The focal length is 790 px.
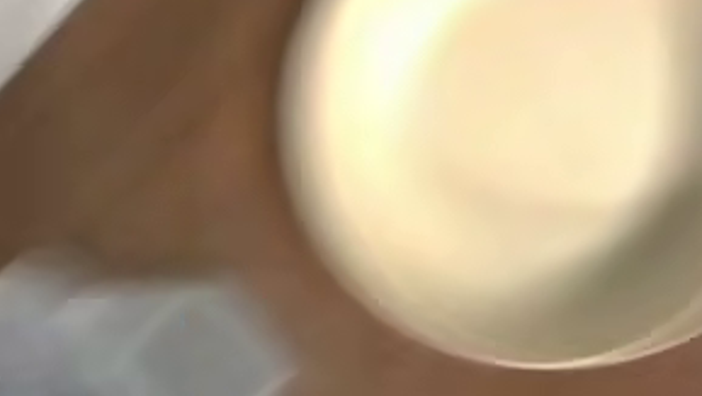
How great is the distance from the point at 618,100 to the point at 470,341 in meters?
0.126

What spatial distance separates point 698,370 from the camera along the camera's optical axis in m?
0.333

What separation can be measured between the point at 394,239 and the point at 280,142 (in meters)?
0.080

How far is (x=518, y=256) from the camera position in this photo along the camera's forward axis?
0.358 m

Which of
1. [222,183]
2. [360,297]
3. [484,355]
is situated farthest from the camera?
[222,183]

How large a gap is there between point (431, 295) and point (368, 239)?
0.039 meters

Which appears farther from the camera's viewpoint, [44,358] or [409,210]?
[44,358]

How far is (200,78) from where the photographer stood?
0.419 metres

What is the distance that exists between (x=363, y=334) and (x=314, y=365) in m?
0.031

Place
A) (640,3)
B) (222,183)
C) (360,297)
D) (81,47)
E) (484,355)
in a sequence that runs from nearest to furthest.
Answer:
(640,3), (484,355), (360,297), (222,183), (81,47)

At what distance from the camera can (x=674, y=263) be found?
1.093ft

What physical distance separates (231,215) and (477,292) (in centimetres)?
13.4

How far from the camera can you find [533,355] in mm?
357

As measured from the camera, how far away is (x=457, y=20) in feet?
1.176

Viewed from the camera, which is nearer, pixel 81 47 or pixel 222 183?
pixel 222 183

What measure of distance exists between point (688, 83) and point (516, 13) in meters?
0.081

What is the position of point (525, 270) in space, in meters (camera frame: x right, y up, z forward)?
(0.079, -0.032, 0.357)

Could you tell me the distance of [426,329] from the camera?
37.4 centimetres

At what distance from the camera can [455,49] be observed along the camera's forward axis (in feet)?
1.186

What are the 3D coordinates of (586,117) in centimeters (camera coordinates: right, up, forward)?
(10.4, 3.6, 34.4)

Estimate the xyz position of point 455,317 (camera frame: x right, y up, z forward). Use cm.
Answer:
(4.8, -5.4, 36.9)

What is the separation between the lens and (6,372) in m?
0.479

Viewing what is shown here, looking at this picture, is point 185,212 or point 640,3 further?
point 185,212
